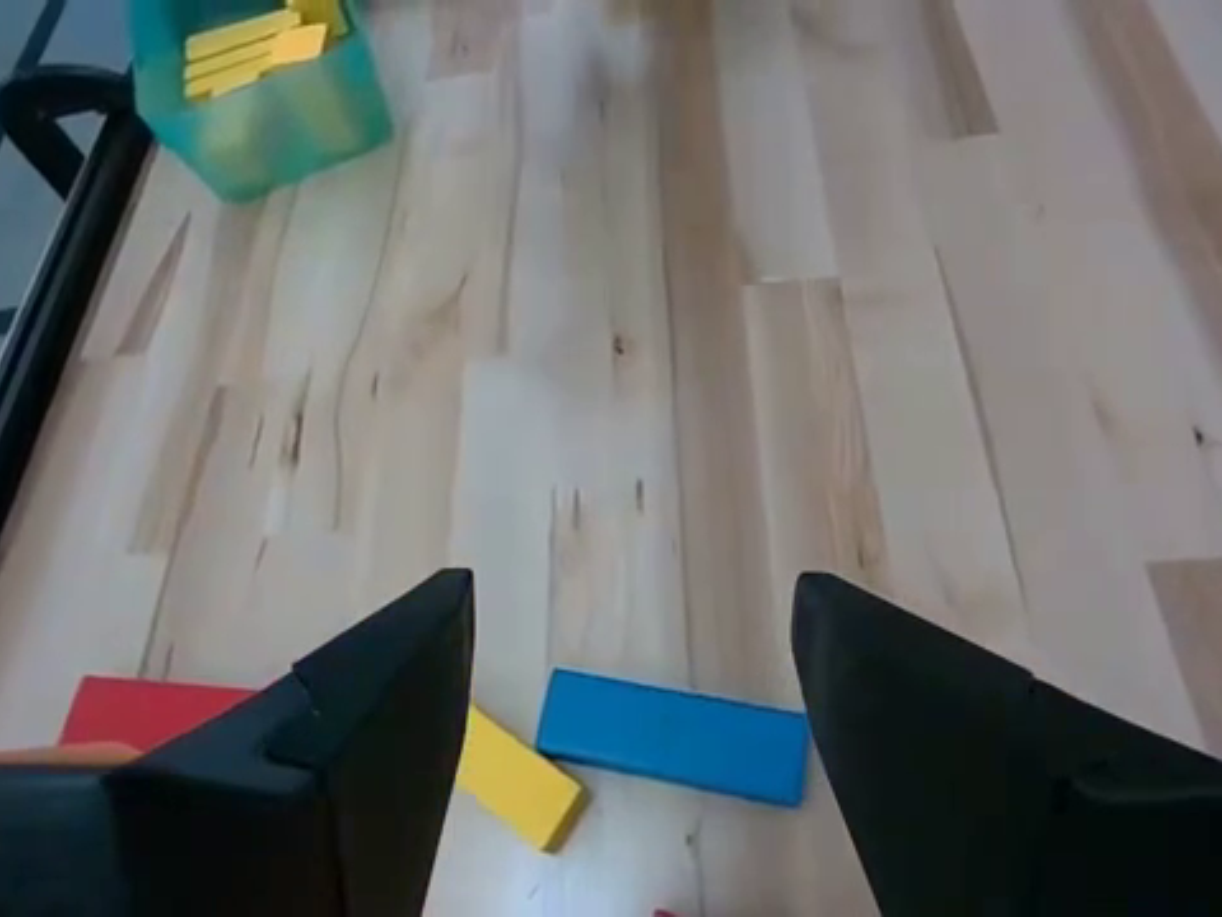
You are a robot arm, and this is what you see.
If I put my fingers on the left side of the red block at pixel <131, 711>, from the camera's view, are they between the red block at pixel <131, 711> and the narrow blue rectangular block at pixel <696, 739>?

no

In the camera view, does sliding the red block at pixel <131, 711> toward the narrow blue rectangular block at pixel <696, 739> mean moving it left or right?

right

